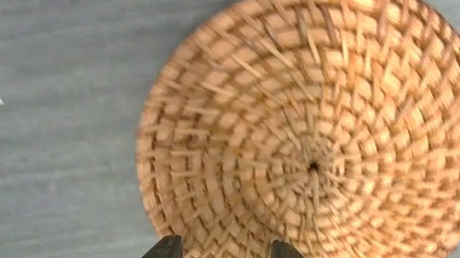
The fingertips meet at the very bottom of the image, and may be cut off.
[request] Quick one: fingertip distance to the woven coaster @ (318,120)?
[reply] About 49mm.
